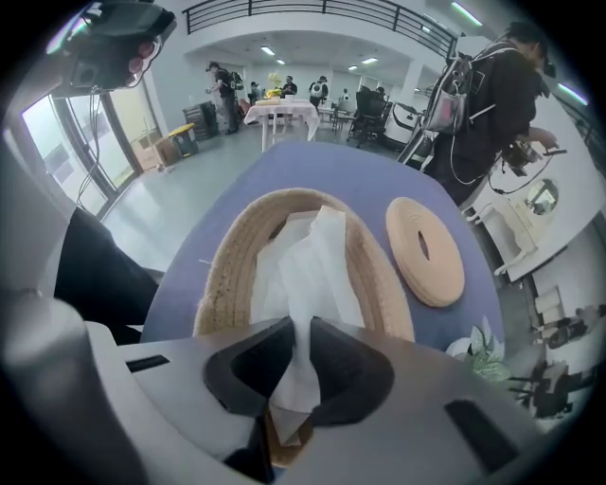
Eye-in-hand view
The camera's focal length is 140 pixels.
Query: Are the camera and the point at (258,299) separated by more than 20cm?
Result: no
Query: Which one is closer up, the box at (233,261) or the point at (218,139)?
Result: the box at (233,261)
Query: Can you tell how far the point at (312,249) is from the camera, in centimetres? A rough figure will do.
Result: 11cm
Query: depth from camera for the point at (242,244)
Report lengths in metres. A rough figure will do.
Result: 0.12m
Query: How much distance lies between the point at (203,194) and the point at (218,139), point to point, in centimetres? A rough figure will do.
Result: 191cm
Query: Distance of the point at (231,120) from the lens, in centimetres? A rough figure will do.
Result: 226cm
